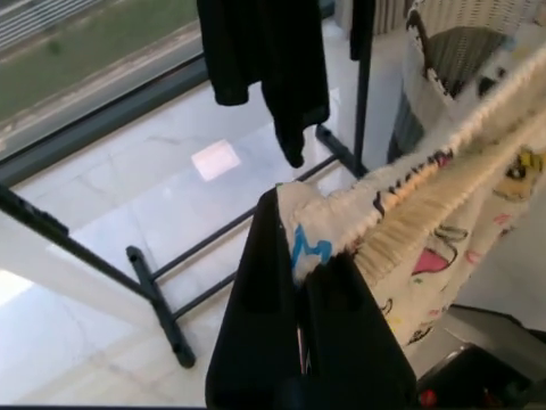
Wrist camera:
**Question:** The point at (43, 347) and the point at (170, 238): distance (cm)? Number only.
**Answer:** 47.8

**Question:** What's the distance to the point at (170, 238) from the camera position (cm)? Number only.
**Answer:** 117.1

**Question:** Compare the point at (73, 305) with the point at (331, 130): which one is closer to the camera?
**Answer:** point at (73, 305)

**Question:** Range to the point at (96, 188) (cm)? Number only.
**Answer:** 128.8

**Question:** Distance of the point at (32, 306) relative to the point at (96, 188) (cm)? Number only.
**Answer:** 43.0

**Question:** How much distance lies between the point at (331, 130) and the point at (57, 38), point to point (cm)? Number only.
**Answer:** 96.0

